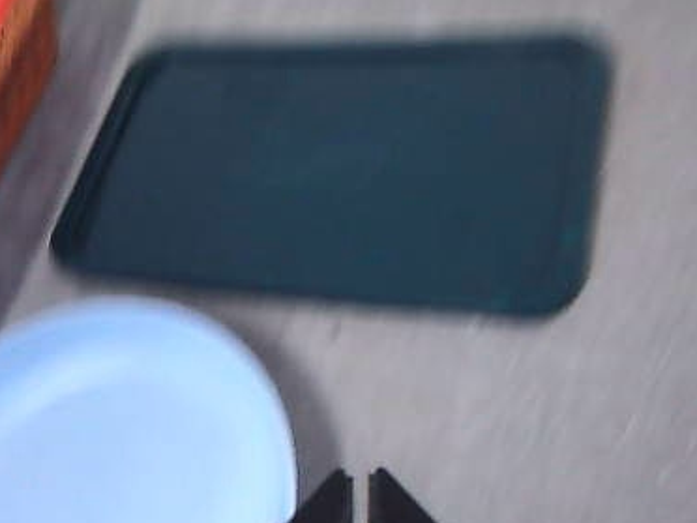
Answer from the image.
### Does the point at (634, 248) or the black tray at (341, 173) sit farther from the camera? Answer in a sentence.
In terms of distance to the camera, between the point at (634, 248) and the black tray at (341, 173) the larger belongs to the black tray at (341, 173).

### In this photo, does the point at (474, 248) lie less than 17 cm from the point the shot was taken from?
nope

### distance camera the point at (636, 111)
Answer in centimeters. Answer in a sentence.
The point at (636, 111) lies at roughly 39.2 cm from the camera.

### Depth estimate for the point at (90, 340), please. Answer in centimeters. Answer in a sentence.
Looking through the camera, the point at (90, 340) is about 39.9 cm away.

### How far away from the viewer does the point at (266, 259) sit? Answer in centimeters. Answer in a sentence.
The distance from the camera to the point at (266, 259) is 40.2 cm.

### What's the as-the-crow-flies distance from the point at (266, 259) to the black tray at (341, 173)? Answer in centimeters. Answer in a sentence.
As the crow flies, the point at (266, 259) to the black tray at (341, 173) is 5.7 cm.

